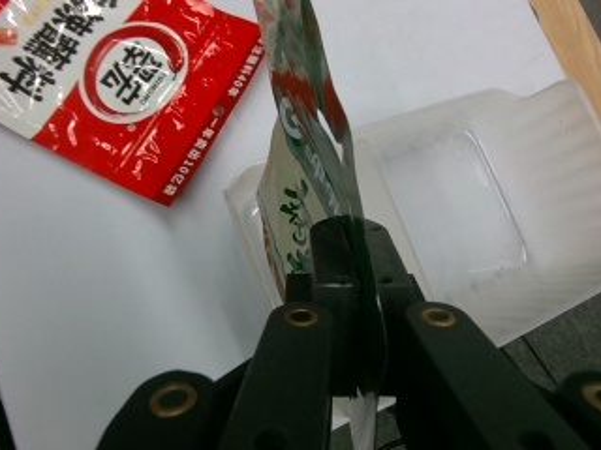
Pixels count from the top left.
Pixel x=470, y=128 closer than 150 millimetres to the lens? no
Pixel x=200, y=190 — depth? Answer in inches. Pixel x=200, y=190 sits about 11.1 inches away.
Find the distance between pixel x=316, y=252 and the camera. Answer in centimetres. About 9.2 centimetres.
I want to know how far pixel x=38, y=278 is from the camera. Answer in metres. 0.251 metres or so.
